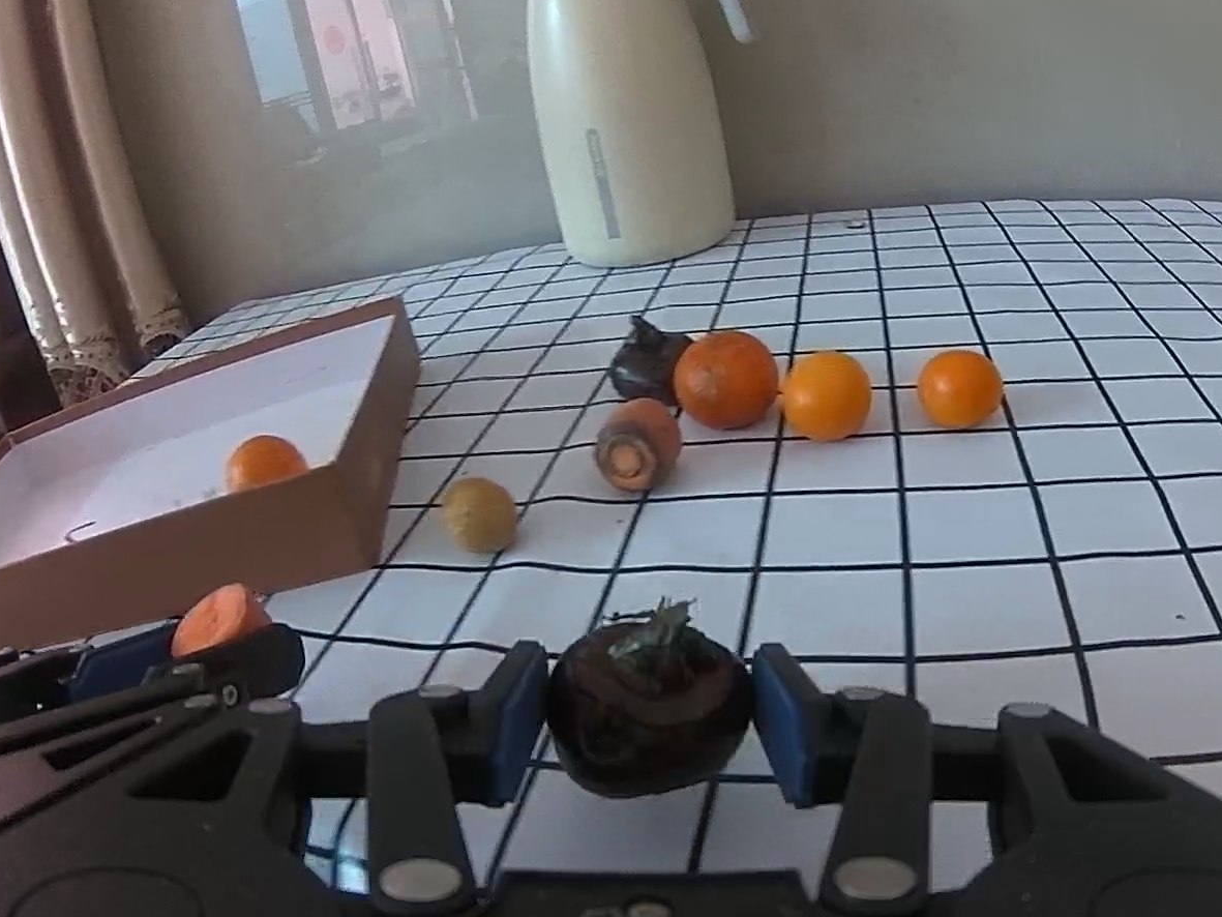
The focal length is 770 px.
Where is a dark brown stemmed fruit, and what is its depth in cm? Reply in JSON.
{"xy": [649, 702], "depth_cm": 12.0}
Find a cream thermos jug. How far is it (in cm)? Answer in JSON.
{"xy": [620, 76], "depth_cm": 46.9}
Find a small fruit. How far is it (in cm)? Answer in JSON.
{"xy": [959, 384], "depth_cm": 27.4}
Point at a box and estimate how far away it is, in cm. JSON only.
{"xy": [97, 552], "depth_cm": 25.4}
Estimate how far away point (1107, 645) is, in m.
0.182
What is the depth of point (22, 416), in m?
0.727
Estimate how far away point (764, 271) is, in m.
0.487
